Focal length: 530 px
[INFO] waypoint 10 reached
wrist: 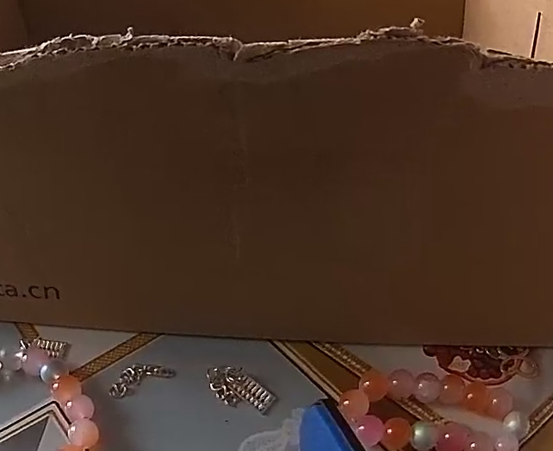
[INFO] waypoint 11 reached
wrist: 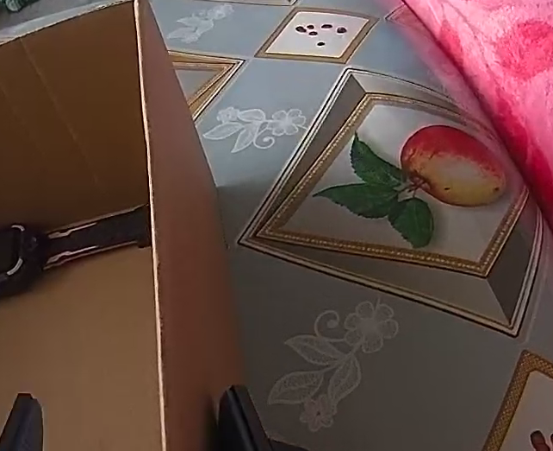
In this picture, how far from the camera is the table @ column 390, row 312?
21 centimeters
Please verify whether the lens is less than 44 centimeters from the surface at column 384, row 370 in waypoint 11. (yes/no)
Yes
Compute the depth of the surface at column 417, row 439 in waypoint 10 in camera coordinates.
15 centimeters
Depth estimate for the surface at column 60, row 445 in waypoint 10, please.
15 centimeters
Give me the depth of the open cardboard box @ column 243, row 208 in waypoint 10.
14 centimeters
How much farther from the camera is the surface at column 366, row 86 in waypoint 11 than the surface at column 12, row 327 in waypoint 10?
11 centimeters
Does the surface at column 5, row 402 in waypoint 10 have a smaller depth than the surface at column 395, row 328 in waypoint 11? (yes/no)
Yes
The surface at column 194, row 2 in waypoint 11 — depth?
42 centimeters
